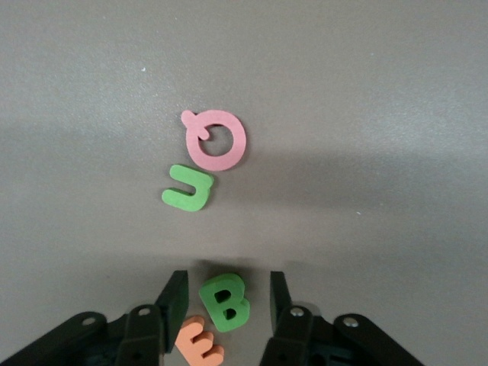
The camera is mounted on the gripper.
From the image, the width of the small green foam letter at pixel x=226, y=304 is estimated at 2.3cm.
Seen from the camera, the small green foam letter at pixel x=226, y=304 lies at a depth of 17.2cm.
